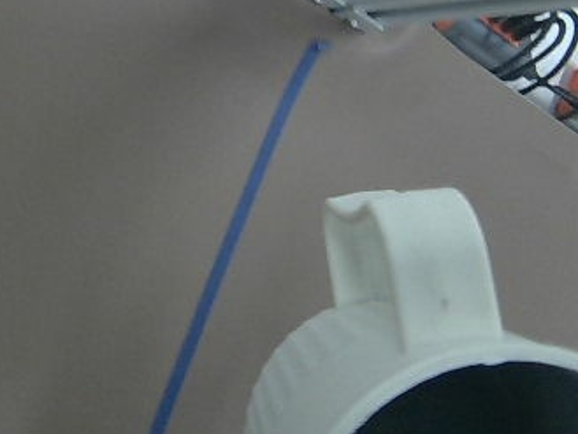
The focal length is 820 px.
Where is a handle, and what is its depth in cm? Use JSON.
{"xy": [410, 250], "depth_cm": 19.3}
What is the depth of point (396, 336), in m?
0.192
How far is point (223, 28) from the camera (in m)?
0.495
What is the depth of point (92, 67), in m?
0.457
